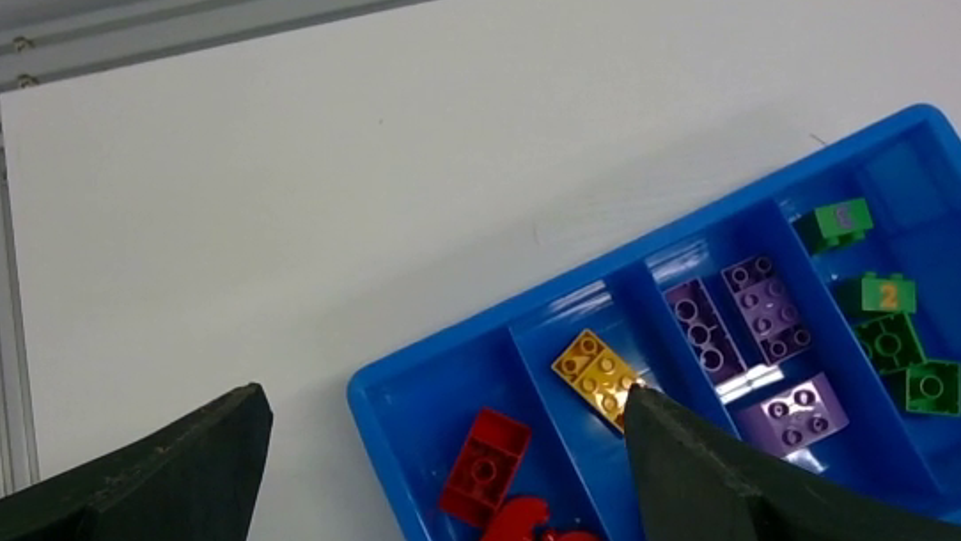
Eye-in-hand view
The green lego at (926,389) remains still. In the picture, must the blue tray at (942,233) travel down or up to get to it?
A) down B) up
A
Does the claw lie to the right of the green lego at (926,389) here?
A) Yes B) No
B
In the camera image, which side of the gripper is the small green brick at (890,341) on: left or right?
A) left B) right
B
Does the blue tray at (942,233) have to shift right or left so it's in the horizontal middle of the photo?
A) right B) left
B
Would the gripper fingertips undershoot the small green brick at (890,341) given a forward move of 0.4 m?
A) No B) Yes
A
